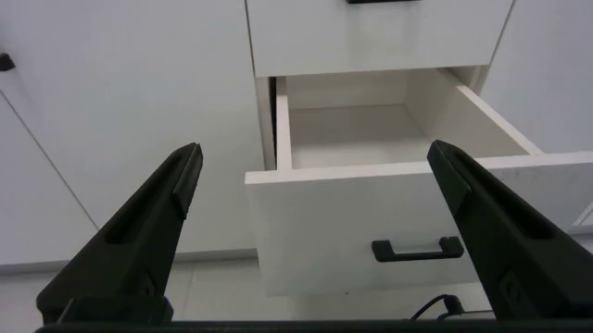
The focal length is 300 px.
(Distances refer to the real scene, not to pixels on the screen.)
Query: Distance between pixel x=345, y=147 and pixel x=365, y=153 please
Result: 4.4 cm
Query: Where along the depth axis is pixel x=365, y=153, counting from the camera?
Result: 61.3 cm
Query: Who's closer to the camera, pixel x=401, y=277 or pixel x=31, y=183?
Result: pixel x=401, y=277
Query: How far off is pixel x=31, y=183 from pixel x=17, y=276?
Result: 42.0 cm
Query: I'd like the distance from the camera to pixel x=345, y=147.
Result: 63.1 cm
Query: Is pixel x=17, y=276 further back in the scene than pixel x=393, y=144?
Result: yes
